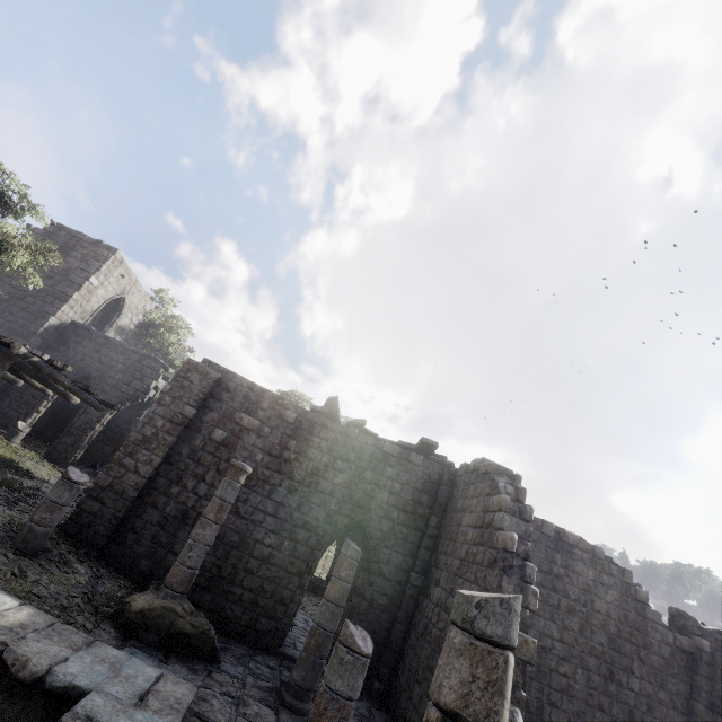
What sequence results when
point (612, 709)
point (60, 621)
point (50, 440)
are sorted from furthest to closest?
point (50, 440)
point (612, 709)
point (60, 621)

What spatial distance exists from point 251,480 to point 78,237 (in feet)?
62.0

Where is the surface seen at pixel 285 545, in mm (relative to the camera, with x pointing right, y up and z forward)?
(-2362, -5808, 11367)

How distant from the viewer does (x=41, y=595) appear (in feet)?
22.7

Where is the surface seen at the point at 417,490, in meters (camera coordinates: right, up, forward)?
(2.01, -4.55, 12.71)

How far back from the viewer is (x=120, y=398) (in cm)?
1864

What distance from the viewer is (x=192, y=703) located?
6.20 meters

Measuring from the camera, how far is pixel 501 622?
8.77ft

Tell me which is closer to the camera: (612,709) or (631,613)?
(612,709)

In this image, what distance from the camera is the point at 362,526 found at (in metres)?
12.0

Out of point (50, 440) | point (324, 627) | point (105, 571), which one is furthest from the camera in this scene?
point (50, 440)

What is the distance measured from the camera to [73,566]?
8.80 meters

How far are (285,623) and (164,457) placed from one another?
20.5 ft

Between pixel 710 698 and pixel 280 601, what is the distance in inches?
537

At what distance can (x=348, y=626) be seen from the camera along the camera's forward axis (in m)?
5.46

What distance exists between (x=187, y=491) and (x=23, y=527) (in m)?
3.98

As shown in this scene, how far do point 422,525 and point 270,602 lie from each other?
526cm

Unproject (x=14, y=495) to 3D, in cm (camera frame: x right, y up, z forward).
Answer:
(-1035, -402, 1077)

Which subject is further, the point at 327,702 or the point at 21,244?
the point at 21,244

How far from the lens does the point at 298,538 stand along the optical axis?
37.7 ft

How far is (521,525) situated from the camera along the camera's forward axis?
818cm

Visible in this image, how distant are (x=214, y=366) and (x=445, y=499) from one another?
9434 millimetres

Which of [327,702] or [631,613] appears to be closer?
[327,702]
